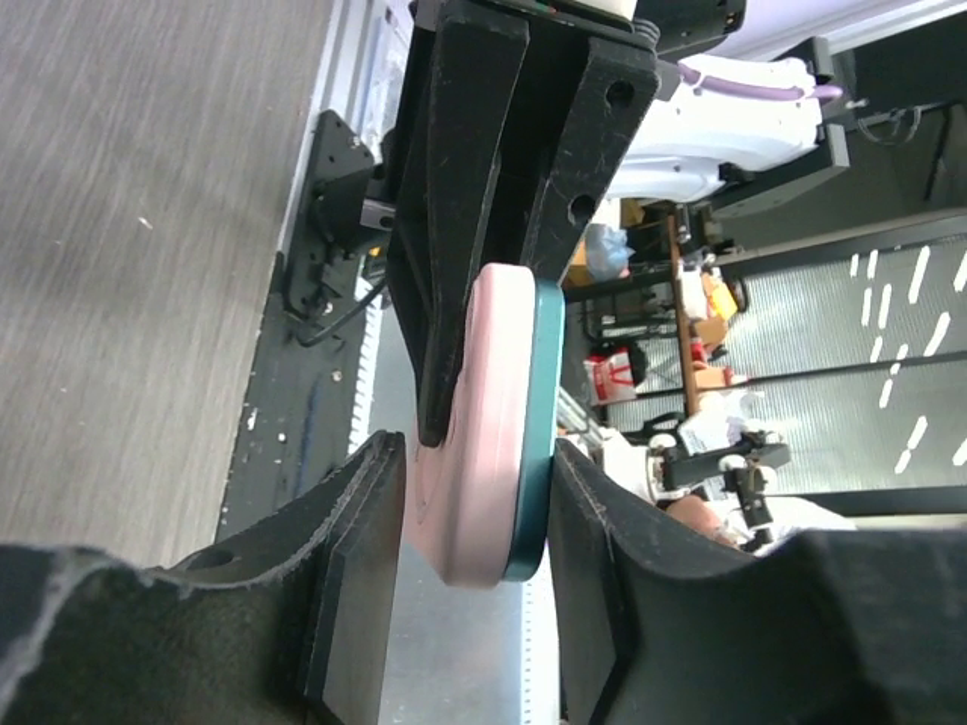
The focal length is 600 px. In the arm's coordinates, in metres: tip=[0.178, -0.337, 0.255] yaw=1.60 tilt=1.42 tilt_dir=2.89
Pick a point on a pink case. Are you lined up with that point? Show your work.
Pink case: at (487, 437)
Spot straight below the gripper: left of the picture
Gap right in the picture ≈ -0.020 m (measured in the arm's xy plane; from this camera angle, the point appears right of the landing spot)
Gap up in the picture ≈ -0.006 m
Picture right, in the arm's axes = (cos(yaw), sin(yaw)) = (cos(1.60), sin(1.60)) = (-0.029, 1.000)
Picture up, in the arm's axes = (-sin(yaw), cos(yaw)) = (-1.000, -0.029)
Move = gap right · picture right + gap up · picture up = -0.020 · (-0.029, 1.000) + (-0.006) · (-1.000, -0.029) = (0.007, -0.020) m
Goal = tip + move = (0.178, -0.337) + (0.007, -0.020) = (0.185, -0.357) m
Length of the move = √(0.007² + (-0.020)²) = 0.021 m
Lined up (within 0.02 m)? 0.021 ≥ 0.02, so no
